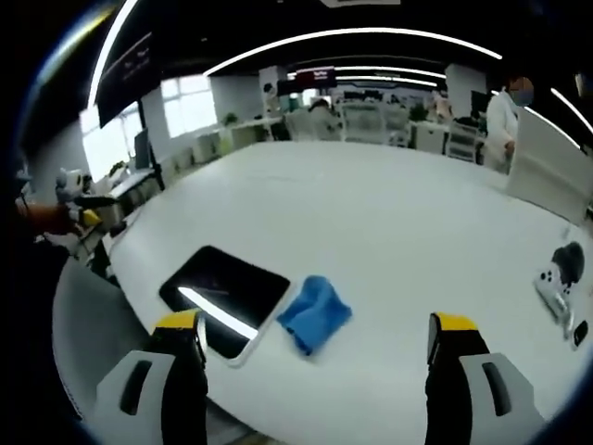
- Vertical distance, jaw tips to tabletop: 5.0 inches
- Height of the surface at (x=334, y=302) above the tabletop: 0.7 inches
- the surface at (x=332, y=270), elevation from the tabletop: 0.0 inches
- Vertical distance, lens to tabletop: 9.8 inches
